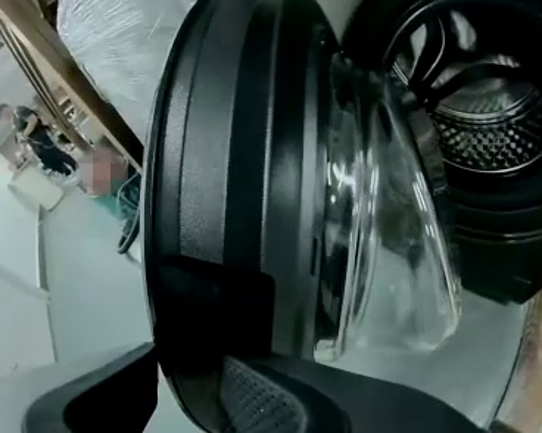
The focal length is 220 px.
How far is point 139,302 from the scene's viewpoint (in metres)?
0.87

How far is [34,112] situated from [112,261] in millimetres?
2564

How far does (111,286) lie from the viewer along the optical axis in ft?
3.21

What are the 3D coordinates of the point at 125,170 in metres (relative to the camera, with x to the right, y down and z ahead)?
(-0.760, -0.270, 1.007)

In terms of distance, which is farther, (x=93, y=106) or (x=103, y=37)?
(x=93, y=106)

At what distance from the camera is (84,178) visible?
923 millimetres

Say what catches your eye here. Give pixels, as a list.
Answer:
- glass bowl [389,239]

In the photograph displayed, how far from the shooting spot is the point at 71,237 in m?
1.44

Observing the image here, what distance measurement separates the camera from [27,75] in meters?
1.04

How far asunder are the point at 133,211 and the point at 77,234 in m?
1.07

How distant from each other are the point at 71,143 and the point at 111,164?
2.35 m

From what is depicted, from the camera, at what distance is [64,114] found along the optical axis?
5.264ft

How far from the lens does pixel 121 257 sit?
1.11m

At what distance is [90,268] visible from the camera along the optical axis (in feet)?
3.65

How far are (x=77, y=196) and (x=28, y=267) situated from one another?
4.029ft

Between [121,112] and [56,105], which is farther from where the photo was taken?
[56,105]

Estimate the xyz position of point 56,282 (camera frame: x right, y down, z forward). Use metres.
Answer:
(-1.614, 0.507, 1.129)
